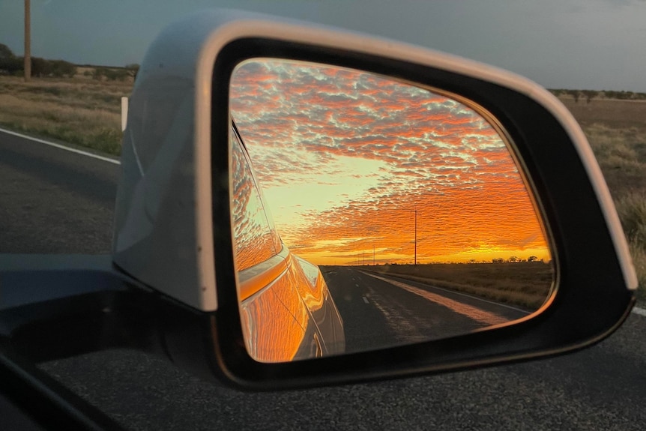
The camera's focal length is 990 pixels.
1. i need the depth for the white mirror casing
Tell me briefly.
Close to 384 mm.
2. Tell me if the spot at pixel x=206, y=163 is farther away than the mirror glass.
No.
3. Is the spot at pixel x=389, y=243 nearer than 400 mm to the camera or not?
No.
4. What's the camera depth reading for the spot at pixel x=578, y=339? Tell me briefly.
The camera is 538 mm from the spot at pixel x=578, y=339.
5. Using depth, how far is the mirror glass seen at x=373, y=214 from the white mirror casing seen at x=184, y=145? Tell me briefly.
It's about 132 mm.
